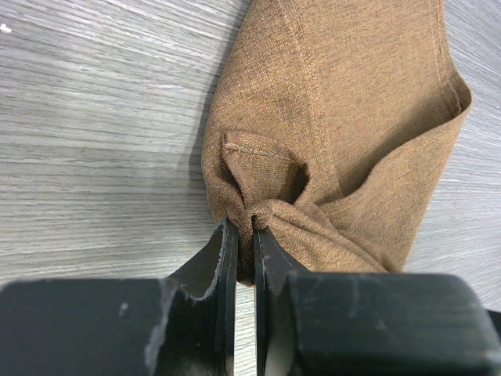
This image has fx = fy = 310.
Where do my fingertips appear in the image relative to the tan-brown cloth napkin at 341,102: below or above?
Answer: The fingertips appear below the tan-brown cloth napkin at 341,102 in the image.
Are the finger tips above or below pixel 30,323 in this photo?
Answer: In the photo, the finger tips are above pixel 30,323.
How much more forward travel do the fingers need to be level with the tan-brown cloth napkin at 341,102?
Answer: Approximately 95mm.
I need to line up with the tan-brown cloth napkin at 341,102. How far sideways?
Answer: For the tan-brown cloth napkin at 341,102: 65mm right.
